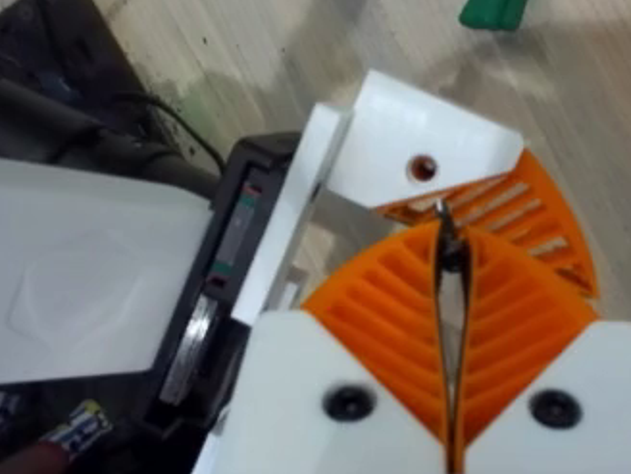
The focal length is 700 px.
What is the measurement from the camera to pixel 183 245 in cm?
21.1

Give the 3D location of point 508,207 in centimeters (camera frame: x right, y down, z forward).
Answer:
(5.9, -0.9, 20.9)

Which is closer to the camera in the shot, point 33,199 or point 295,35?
point 33,199

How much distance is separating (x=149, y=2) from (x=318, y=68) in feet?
0.349

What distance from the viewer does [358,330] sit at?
13.7 cm

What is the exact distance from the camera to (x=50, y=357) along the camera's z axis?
19.3 cm

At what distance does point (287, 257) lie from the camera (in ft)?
0.715

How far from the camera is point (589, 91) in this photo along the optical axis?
34.5cm

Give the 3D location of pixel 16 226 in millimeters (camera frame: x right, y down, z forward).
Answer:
(-67, -3, 174)

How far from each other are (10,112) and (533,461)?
0.630 feet

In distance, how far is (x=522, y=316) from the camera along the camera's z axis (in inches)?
5.31

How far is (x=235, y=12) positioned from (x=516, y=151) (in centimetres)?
24.5

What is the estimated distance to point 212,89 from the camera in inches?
16.39

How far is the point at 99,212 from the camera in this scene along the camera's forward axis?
0.187 m

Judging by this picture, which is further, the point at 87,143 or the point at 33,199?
the point at 87,143

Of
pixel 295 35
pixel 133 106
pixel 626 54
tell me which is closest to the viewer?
pixel 626 54

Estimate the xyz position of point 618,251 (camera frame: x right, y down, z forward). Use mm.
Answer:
(162, 8, 359)

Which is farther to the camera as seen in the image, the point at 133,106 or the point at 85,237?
the point at 133,106

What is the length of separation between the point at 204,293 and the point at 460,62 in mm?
212

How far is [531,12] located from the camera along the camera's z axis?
346 mm

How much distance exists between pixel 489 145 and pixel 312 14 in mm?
212

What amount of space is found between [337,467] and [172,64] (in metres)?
0.352

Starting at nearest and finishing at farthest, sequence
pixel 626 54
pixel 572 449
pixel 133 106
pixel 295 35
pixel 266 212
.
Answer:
pixel 572 449
pixel 266 212
pixel 626 54
pixel 295 35
pixel 133 106
